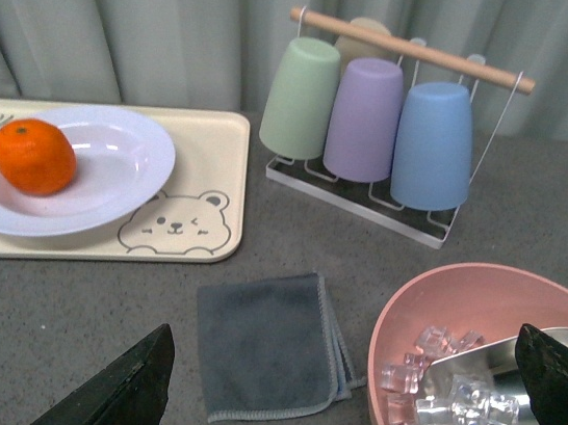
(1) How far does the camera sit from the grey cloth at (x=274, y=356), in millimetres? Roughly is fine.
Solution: 348
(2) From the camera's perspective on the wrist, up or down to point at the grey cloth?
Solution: down
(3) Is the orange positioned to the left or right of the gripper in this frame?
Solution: left
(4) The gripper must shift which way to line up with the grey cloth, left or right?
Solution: left
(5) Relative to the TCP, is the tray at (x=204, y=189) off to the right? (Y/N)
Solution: N
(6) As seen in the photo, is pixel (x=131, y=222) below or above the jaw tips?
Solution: above
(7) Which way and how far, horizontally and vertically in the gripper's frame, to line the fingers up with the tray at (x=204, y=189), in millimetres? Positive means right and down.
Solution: -127, 123
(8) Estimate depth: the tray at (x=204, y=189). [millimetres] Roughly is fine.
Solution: 492
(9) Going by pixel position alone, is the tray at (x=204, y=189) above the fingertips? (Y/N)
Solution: Y
